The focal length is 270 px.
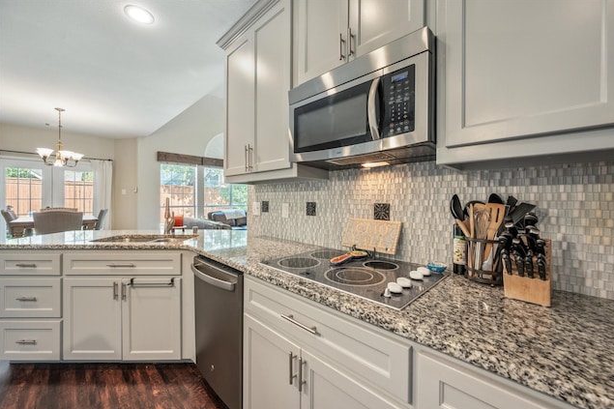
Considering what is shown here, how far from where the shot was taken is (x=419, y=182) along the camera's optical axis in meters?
1.31

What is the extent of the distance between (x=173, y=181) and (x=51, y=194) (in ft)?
7.38

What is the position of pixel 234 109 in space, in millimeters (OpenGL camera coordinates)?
(-527, 689, -1974)

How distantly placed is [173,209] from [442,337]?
252 inches

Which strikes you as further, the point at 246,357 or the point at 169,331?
the point at 169,331

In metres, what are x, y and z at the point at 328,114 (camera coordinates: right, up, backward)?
(0.10, 0.43, -1.28)

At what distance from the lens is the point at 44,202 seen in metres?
5.44

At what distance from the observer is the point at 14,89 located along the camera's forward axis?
11.4ft

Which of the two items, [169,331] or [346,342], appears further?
[169,331]

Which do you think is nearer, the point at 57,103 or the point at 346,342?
the point at 346,342

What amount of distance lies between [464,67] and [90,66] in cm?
362

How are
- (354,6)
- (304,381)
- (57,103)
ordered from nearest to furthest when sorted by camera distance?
(304,381)
(354,6)
(57,103)

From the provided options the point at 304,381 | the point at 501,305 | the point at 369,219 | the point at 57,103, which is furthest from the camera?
the point at 57,103

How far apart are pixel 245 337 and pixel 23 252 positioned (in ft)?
5.56

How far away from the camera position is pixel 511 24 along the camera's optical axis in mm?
791

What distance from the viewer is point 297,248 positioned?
5.54 ft

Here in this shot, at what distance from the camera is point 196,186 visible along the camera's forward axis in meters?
6.56

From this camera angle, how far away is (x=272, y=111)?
165 centimetres

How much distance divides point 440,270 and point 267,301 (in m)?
0.75

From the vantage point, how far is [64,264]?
182 centimetres

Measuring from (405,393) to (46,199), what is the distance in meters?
7.28

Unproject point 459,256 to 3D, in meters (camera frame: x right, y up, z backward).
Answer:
(0.62, -0.21, -1.10)

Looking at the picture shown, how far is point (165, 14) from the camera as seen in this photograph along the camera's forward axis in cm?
211
